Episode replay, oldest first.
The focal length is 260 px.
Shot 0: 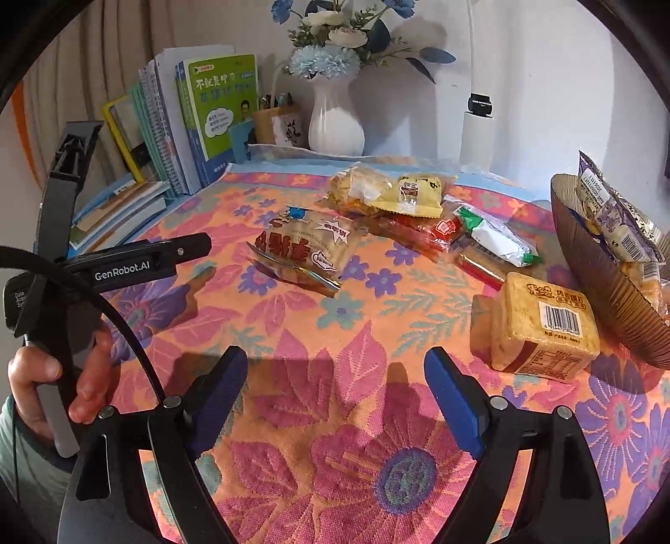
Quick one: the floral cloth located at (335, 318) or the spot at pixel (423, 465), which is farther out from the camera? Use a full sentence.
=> In this photo, of the spot at pixel (423, 465) and the floral cloth located at (335, 318), the more distant one is the floral cloth located at (335, 318).
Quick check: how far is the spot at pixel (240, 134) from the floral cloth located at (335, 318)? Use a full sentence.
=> The distance of the spot at pixel (240, 134) from the floral cloth located at (335, 318) is about 45.6cm.
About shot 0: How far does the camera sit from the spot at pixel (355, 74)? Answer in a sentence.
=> The distance from the camera to the spot at pixel (355, 74) comes out to 28.6cm.
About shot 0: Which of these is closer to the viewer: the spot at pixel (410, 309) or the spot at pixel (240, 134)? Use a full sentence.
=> Comparing the spot at pixel (410, 309) and the spot at pixel (240, 134), the smaller distance from the camera belongs to the spot at pixel (410, 309).
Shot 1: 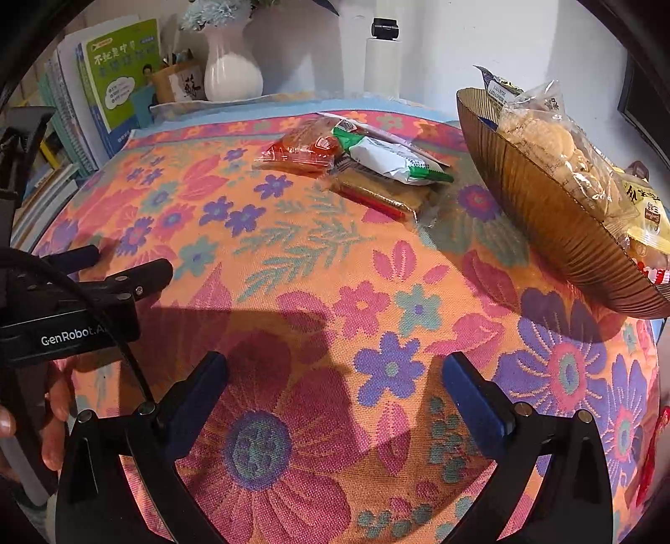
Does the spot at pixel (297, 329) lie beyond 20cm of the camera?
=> no
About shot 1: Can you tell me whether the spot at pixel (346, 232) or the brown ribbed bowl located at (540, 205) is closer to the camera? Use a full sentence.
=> Depth-wise, of the spot at pixel (346, 232) and the brown ribbed bowl located at (540, 205), the nearer is the brown ribbed bowl located at (540, 205).
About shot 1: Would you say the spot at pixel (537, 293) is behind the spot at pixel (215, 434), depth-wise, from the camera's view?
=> yes
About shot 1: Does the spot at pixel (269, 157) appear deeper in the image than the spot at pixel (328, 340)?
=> yes
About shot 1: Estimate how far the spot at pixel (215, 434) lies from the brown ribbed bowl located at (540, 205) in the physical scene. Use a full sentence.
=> The spot at pixel (215, 434) lies at a distance from the brown ribbed bowl located at (540, 205) of about 18.4cm.
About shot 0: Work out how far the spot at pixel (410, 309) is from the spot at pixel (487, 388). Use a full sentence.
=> Between the spot at pixel (410, 309) and the spot at pixel (487, 388), the distance is 7.8cm.
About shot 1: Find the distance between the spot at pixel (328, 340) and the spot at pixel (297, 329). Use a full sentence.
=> A straight line from the spot at pixel (328, 340) to the spot at pixel (297, 329) would be 1.6cm long.
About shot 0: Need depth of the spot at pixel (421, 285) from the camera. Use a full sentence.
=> The spot at pixel (421, 285) lies at roughly 19.2cm from the camera.
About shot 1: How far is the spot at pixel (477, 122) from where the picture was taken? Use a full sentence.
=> The spot at pixel (477, 122) appears at a camera distance of 10.8cm.
